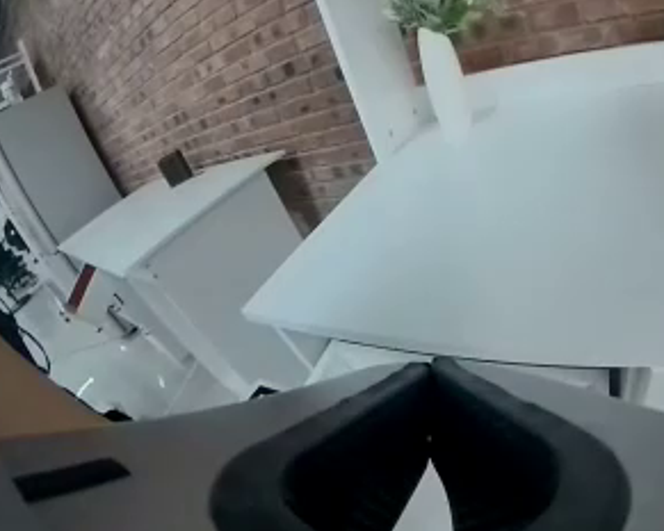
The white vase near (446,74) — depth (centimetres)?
50.9 cm or so.

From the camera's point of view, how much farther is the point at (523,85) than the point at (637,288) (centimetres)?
The point at (523,85) sits 33.3 cm further back.

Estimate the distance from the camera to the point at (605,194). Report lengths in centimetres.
27.8 cm, roughly.

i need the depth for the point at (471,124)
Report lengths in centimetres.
Somewhere near 55.6 cm.

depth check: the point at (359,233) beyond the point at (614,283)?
Yep

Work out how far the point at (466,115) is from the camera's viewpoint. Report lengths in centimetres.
It's 54.7 cm away.

